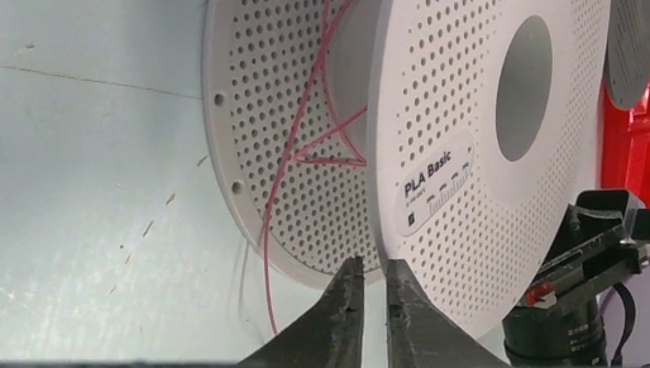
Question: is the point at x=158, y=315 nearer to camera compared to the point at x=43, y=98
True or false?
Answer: false

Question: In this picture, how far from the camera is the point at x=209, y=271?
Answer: Relative to the camera, the point at x=209, y=271 sits at a depth of 18.6 centimetres.

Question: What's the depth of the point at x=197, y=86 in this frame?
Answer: The distance between the camera and the point at x=197, y=86 comes out to 16.9 centimetres.

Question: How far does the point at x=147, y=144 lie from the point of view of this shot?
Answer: In camera coordinates, the point at x=147, y=144 has a depth of 16.0 centimetres.

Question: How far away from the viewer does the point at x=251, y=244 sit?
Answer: From where the picture was taken, the point at x=251, y=244 is about 20.0 centimetres away.

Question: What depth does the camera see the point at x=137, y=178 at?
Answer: The estimated depth of the point at x=137, y=178 from the camera is 16.0 centimetres.

